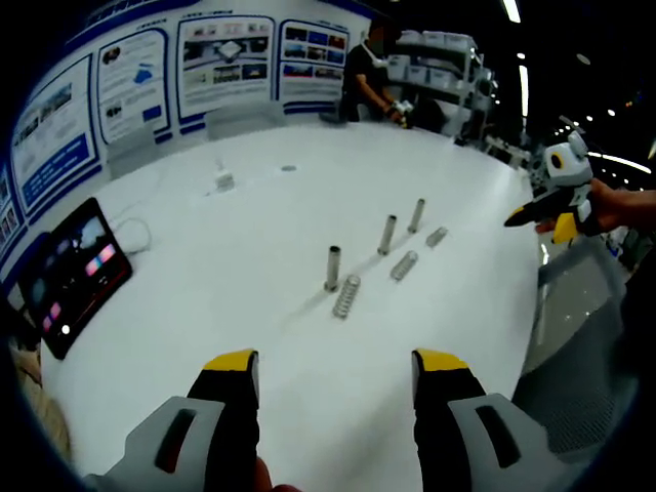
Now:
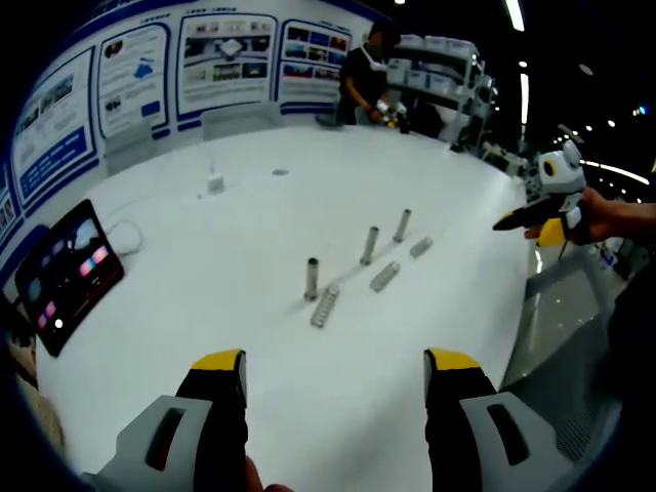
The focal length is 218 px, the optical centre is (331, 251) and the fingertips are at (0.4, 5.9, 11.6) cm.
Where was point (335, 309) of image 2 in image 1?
[356, 299]
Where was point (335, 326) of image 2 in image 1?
[356, 317]
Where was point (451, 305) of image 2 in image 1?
[469, 294]
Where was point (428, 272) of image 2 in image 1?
[445, 261]
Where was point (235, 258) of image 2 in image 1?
[248, 253]
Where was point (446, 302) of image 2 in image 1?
[464, 291]
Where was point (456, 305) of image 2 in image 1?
[473, 294]
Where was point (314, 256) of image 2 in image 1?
[334, 245]
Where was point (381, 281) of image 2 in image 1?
[401, 271]
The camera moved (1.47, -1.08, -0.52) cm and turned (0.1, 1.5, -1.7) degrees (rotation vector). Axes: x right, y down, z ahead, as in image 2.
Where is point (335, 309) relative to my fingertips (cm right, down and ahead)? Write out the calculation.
In image 1: (356, 299)
Lens distortion: small
Without the rotation = (356, 299) rotated by (-0.1, -1.5, 1.7) degrees = (349, 300)
Disparity in x = 349 - 335 = 14 px
Pixels from centre = 349 - 331 = 18 px
Depth = (focal length × move right - pixels from centre × move ahead) / disparity = (218 × 1.47 - 18 × (-0.52)) / 14 = (320.46 - (-9.36)) / 14 = 329.82 / 14 = 23.6 cm
Right of the camera ≈ 0.4 cm
Down from the camera ≈ 6.4 cm
Offset = (right, down, depth) - fingertips = (0.4, 6.4, 23.6) - (0.4, 5.9, 11.6) = (0.0, 0.5, 12.0) cm
Between the fingers? no
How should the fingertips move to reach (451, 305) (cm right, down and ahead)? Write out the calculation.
In image 1: (469, 294)
Lens distortion: too large to triangulate
Depth by eye ≈ 25.8 cm
Right of the camera ≈ 16.3 cm
Down from the camera ≈ 7.4 cm
Offset = (right, down, depth) - fingertips = (16.3, 7.4, 25.8) - (0.4, 5.9, 11.6) = (15.9, 1.5, 14.2) cm
Between the fingers? no
